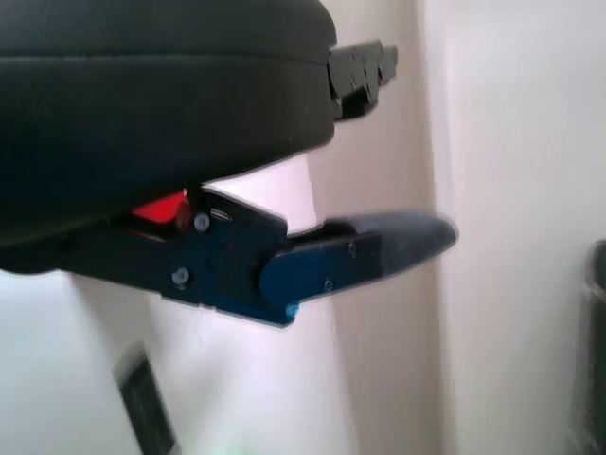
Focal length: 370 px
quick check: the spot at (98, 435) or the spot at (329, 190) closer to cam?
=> the spot at (98, 435)
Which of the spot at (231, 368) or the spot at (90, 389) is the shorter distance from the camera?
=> the spot at (90, 389)
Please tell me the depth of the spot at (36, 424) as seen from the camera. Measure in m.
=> 0.140 m
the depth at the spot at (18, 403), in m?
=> 0.135 m
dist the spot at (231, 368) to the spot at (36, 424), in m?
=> 0.133 m
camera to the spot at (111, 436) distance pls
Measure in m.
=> 0.168 m
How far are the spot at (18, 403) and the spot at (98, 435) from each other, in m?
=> 0.041 m
